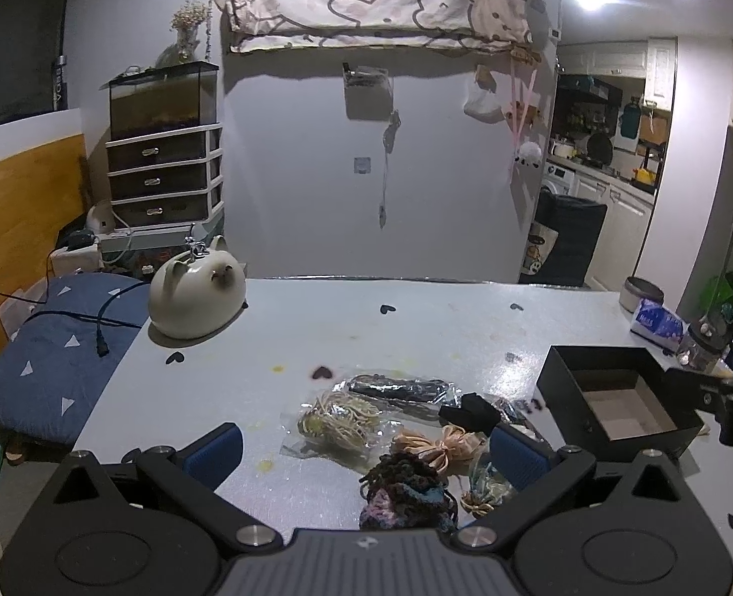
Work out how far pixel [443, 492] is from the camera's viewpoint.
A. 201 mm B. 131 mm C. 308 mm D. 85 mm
C
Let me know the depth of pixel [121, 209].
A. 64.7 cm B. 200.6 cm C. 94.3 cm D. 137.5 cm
C
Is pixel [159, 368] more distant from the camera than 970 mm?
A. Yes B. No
B
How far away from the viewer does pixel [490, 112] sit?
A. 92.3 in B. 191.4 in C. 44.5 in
C
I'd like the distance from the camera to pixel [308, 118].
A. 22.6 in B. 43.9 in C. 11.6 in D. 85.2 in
B
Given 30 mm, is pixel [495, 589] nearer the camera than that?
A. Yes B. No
B
